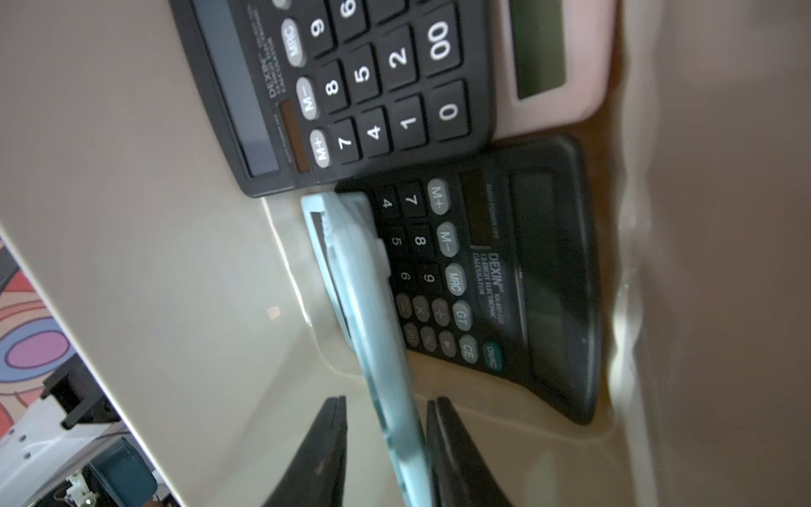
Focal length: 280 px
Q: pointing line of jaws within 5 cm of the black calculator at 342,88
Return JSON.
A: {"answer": false}
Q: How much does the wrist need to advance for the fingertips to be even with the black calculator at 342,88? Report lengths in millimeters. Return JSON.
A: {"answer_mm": 74}
